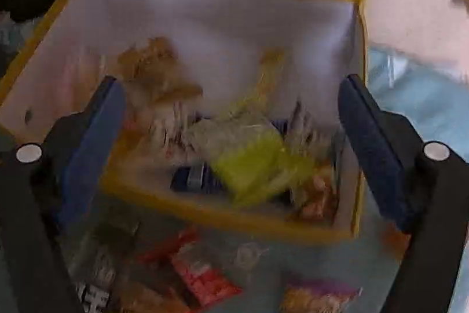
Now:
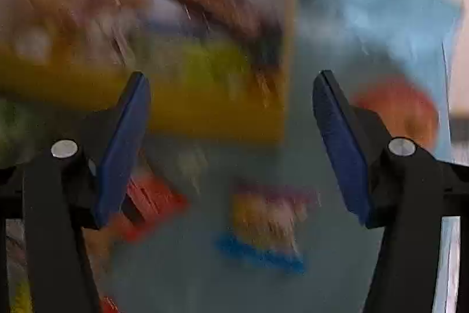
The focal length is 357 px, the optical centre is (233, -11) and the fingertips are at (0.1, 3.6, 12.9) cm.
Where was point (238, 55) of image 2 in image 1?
[294, 157]
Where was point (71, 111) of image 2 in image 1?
[124, 207]
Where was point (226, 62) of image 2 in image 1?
[282, 163]
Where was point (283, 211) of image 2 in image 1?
[328, 301]
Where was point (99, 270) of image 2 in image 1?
out of view
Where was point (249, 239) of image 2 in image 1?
out of view
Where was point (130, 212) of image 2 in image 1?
[188, 298]
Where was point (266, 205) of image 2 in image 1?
[312, 295]
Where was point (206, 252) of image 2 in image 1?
out of view
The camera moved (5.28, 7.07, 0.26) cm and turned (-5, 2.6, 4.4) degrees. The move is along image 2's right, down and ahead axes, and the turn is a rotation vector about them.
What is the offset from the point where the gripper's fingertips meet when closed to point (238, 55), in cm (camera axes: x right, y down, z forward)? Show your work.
Match in image 1: (294, 157)
Lens distortion: too large to triangulate
Depth ≈ 31.1 cm
Right of the camera = (x − centre x) × depth ÷ focal length = (238 − 233) × 31.1 ÷ 357 = 0.4 cm
Down from the camera = (y − centre y) × depth ÷ focal length = (55 − (-11)) × 31.1 ÷ 357 = 5.7 cm
From the fingertips = (right, down, depth) − fingertips = (0.4, 5.7, 31.1) − (0.1, 3.6, 12.9) = (0.3, 2.1, 18.2) cm
If I closed now, would that point be between the fingertips? no
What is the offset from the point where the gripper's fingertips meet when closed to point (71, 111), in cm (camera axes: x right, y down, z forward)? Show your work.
Match in image 1: (124, 207)
Lens distortion: too large to triangulate
Depth ≈ 29.9 cm
Right of the camera ≈ -15.3 cm
Down from the camera ≈ 11.6 cm
From the fingertips = (right, down, depth) − fingertips = (-15.3, 11.6, 29.9) − (0.1, 3.6, 12.9) = (-15.4, 8.0, 17.0) cm
If I closed now, would that point be between the fingertips? no
